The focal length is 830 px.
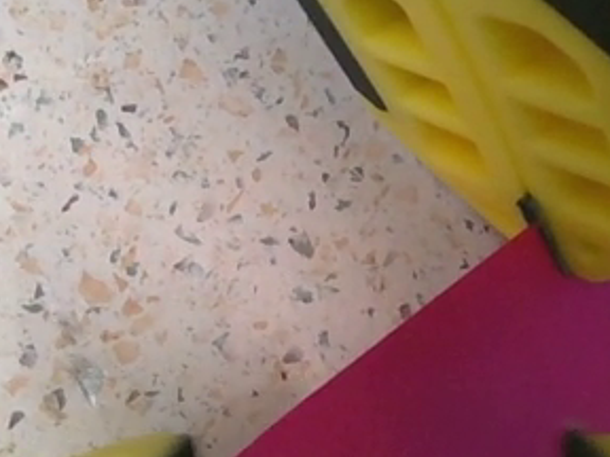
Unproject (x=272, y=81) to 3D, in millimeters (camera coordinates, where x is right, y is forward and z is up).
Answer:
(-5, 141, 25)

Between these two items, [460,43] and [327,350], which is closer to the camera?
[460,43]

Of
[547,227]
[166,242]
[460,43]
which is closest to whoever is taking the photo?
[460,43]

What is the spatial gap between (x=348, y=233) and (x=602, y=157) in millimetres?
62

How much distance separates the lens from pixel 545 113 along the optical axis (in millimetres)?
86

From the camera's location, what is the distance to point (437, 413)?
13.8cm

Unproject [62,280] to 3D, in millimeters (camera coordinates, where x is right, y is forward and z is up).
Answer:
(-37, 130, -8)

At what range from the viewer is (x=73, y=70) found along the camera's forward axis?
0.442 feet

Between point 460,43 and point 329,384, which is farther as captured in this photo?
point 329,384

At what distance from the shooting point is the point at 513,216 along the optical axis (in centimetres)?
11.5

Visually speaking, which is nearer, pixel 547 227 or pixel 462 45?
pixel 462 45

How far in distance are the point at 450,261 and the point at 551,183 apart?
0.157ft

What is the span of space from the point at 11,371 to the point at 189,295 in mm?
28

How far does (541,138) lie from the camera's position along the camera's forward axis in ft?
0.29

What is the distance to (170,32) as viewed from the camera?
139 mm

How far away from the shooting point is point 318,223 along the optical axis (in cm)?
13.9

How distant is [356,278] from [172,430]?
0.04m

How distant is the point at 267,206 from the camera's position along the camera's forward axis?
13.8 centimetres

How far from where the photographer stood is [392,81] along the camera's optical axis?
10.3cm

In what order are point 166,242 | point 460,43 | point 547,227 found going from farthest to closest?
point 166,242 > point 547,227 > point 460,43

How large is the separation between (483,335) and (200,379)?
4.8cm

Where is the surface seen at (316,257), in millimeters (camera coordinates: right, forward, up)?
(2, 139, -5)
